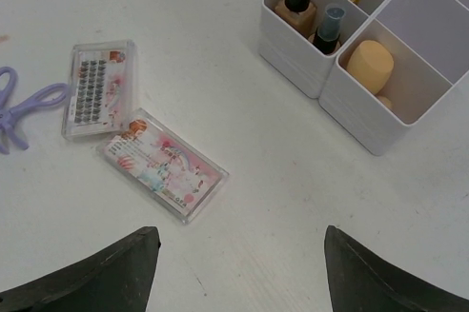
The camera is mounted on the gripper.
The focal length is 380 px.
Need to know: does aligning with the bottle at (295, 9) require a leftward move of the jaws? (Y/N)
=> N
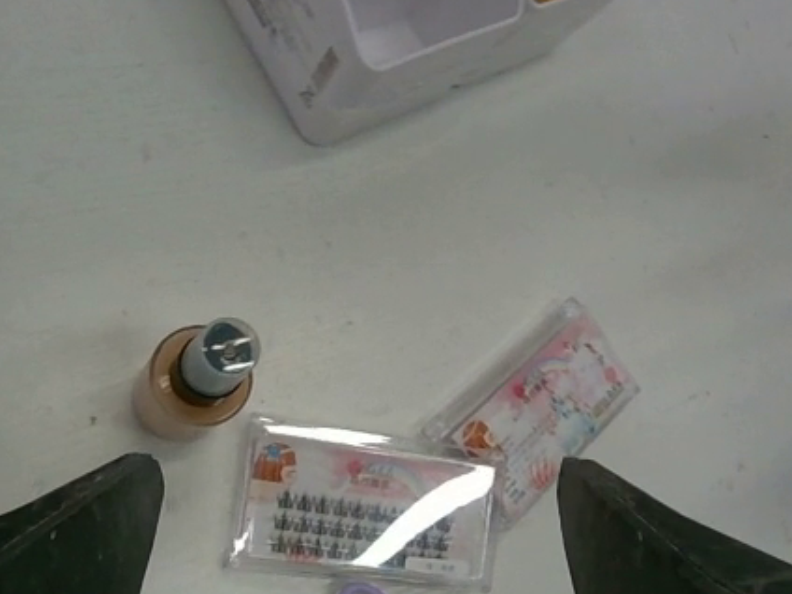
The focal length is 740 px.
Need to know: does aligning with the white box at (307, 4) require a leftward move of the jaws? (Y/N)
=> Y
